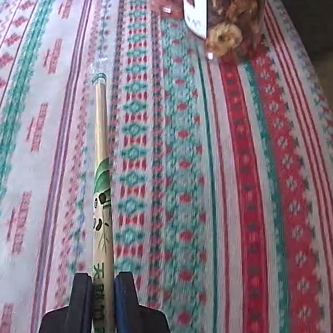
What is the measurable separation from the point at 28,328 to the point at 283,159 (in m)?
0.178

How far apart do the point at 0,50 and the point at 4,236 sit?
0.584 feet

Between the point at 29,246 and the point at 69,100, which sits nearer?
the point at 29,246

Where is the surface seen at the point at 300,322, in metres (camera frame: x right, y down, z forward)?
(0.072, 0.077, 0.148)

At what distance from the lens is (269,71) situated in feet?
0.768

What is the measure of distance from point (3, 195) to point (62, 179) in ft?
0.137

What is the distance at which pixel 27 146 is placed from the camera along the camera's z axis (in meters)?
0.213

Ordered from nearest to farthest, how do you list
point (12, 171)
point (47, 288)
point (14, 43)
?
point (47, 288), point (12, 171), point (14, 43)

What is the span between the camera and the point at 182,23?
0.870 feet

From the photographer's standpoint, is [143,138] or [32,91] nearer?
[143,138]

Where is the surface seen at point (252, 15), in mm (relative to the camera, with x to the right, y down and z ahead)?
(61, -101, 204)

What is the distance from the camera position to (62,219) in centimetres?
18.6

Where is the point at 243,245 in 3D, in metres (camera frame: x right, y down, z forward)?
(0.043, 0.041, 0.173)

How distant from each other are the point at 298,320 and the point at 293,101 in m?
0.142

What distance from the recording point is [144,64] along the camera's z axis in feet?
0.791

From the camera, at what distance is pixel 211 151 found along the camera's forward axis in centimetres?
20.3

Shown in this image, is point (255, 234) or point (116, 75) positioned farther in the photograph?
point (116, 75)

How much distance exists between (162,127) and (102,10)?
0.144 metres

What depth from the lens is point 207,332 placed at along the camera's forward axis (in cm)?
15.2

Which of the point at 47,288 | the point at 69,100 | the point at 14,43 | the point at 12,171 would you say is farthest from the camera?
the point at 14,43

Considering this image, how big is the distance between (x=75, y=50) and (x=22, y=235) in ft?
0.510

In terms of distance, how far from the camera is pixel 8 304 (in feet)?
0.528

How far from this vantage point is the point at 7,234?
18.2 centimetres
